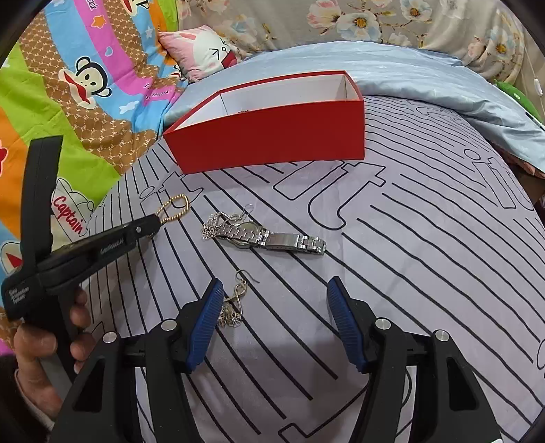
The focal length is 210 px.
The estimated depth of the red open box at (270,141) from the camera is 8 inches.
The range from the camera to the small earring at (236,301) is 5 inches.
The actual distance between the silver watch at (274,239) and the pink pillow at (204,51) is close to 41 inches.
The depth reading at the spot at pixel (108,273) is 7 inches.
